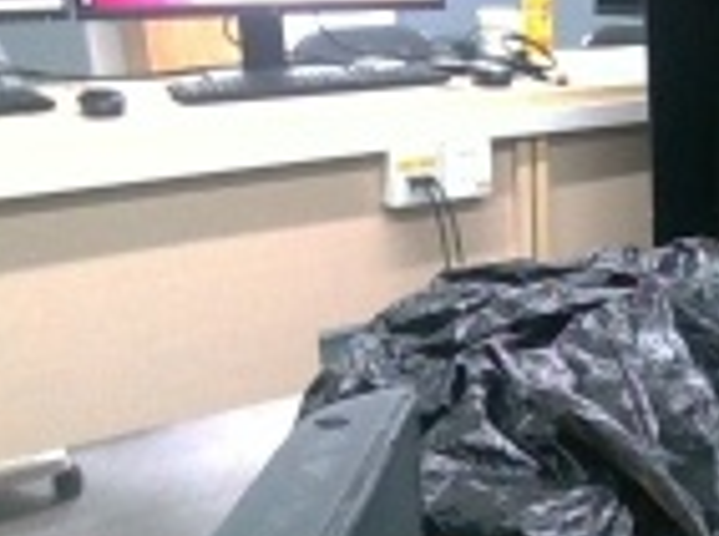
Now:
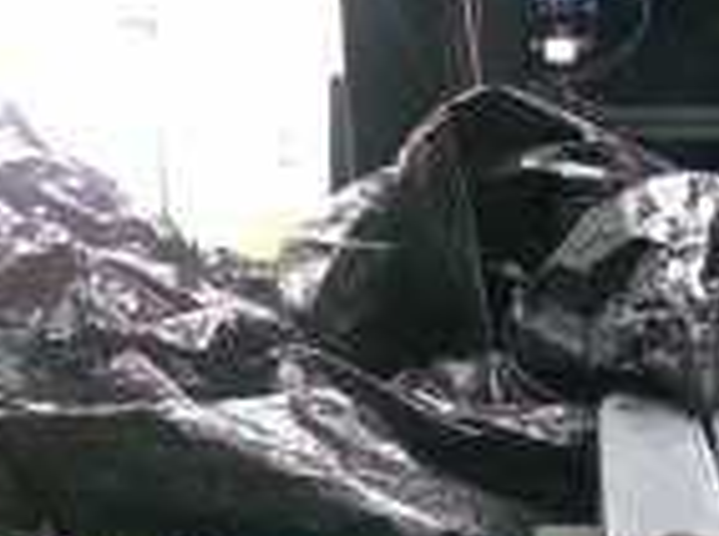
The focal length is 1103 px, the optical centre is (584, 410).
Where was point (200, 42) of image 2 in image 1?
out of view
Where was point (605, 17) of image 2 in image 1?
out of view
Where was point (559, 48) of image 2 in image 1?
out of view
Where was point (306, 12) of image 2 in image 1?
out of view
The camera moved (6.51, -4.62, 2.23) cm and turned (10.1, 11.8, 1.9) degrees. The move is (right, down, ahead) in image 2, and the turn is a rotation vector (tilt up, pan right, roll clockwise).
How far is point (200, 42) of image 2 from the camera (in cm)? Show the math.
Match in image 1: out of view, so can't triangulate
Depth: about 195.4 cm
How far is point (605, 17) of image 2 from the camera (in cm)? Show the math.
Match in image 1: out of view, so can't triangulate
Depth: about 155.4 cm
